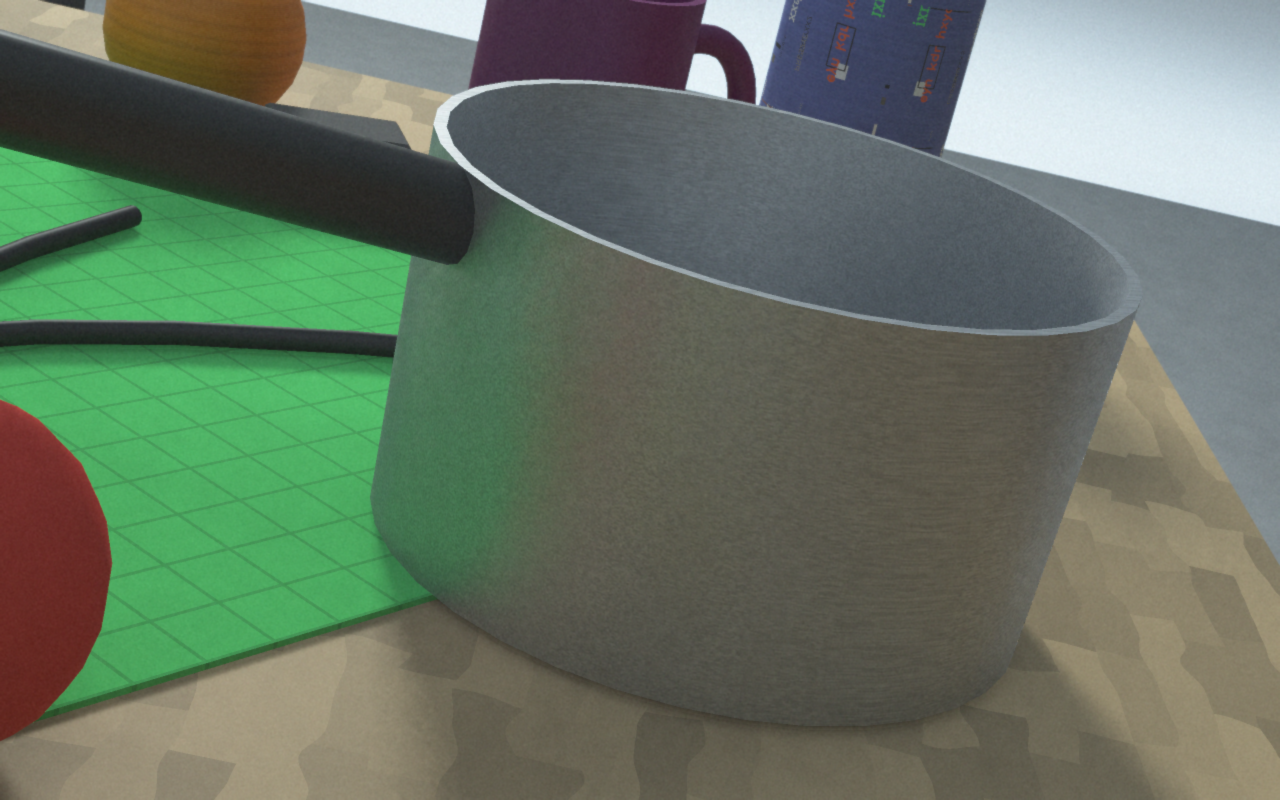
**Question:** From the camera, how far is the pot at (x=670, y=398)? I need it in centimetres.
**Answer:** About 44.7 centimeters

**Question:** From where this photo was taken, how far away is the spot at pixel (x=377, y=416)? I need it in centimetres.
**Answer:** About 58.1 centimeters

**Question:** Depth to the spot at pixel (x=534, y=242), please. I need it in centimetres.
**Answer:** About 45.4 centimeters

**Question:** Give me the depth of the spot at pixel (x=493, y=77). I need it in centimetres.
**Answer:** About 67.8 centimeters

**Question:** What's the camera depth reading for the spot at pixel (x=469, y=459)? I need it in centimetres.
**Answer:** About 47.8 centimeters

